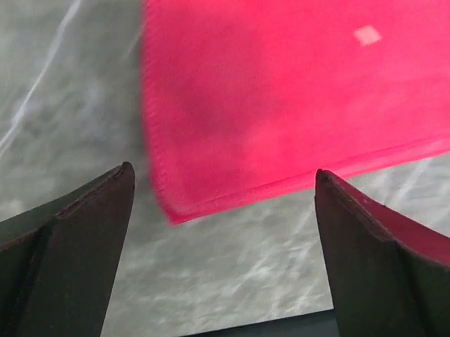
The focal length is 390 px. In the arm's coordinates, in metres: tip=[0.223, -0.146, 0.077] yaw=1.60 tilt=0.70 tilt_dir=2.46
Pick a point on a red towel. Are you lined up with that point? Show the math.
Red towel: at (330, 26)
Spot straight below the gripper: (165, 121)
Error right in the image ~ 0.100 m
Error up in the image ~ 0.044 m
Image right, in the arm's axes = (cos(yaw), sin(yaw)) = (cos(1.60), sin(1.60)) = (-0.029, 1.000)
Image up, in the arm's axes = (-sin(yaw), cos(yaw)) = (-1.000, -0.029)
Move = error right * image right + error up * image up = 0.100 * (-0.029, 1.000) + 0.044 * (-1.000, -0.029) = (-0.047, 0.099) m
New position = tip + move = (0.223, -0.146) + (-0.047, 0.099) = (0.176, -0.047) m
Distance to move = sqrt((-0.047)**2 + 0.099**2) = 0.110 m
Lined up (within 0.02 m)? 0.110 >= 0.02, so no
